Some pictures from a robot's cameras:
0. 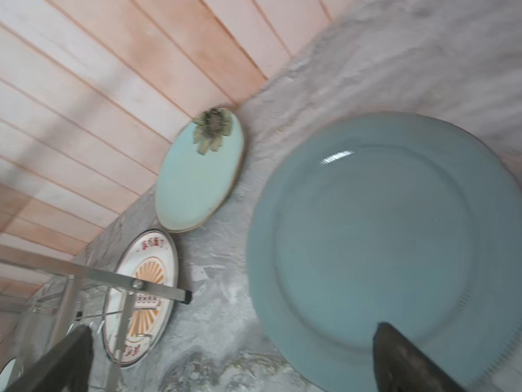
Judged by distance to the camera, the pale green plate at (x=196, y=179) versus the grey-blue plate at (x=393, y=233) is farther.
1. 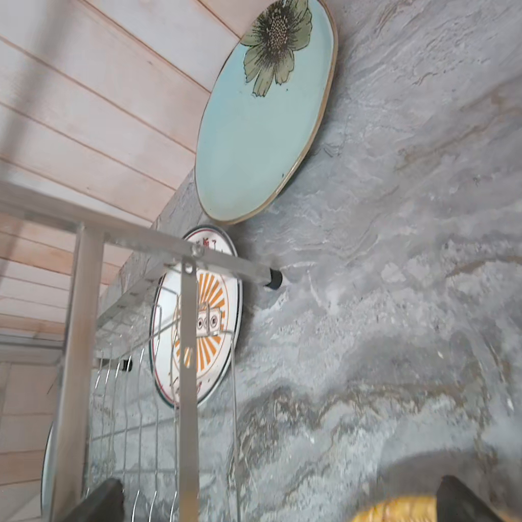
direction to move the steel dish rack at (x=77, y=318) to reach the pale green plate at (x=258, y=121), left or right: right
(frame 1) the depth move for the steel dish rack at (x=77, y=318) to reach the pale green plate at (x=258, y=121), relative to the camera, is farther
